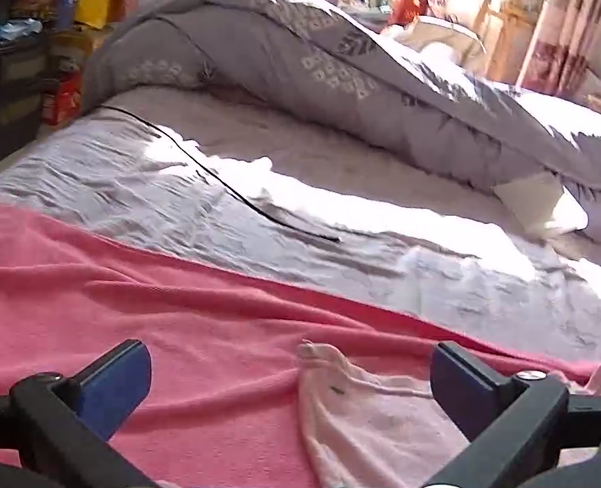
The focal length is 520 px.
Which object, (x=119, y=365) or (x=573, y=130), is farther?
(x=573, y=130)

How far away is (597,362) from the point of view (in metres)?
0.475

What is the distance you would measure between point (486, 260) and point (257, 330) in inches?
15.94

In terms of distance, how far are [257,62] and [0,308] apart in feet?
2.385

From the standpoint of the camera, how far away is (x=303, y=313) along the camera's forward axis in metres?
0.406

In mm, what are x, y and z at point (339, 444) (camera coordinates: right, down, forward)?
(23, 119, 290)

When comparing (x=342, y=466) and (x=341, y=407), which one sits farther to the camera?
(x=341, y=407)

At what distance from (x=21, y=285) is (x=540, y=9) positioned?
2.462m

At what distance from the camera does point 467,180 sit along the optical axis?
0.937m

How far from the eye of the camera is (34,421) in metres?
0.078

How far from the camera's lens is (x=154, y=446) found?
0.256 meters

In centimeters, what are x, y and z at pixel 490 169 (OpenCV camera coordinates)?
(35.9, -13.9, 92.0)

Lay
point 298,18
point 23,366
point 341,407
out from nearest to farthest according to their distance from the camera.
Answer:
point 23,366
point 341,407
point 298,18

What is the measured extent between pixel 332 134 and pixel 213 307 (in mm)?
644

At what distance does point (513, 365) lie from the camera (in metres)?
0.424

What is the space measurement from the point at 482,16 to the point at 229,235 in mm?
2173

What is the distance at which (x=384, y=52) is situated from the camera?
90.5 centimetres

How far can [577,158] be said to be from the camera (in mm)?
936

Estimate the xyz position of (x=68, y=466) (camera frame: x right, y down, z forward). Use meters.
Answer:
(-0.035, 0.034, 0.068)

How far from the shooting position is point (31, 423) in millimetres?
79

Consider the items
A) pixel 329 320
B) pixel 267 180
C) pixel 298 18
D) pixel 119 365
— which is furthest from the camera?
pixel 298 18

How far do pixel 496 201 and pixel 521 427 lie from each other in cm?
90.7
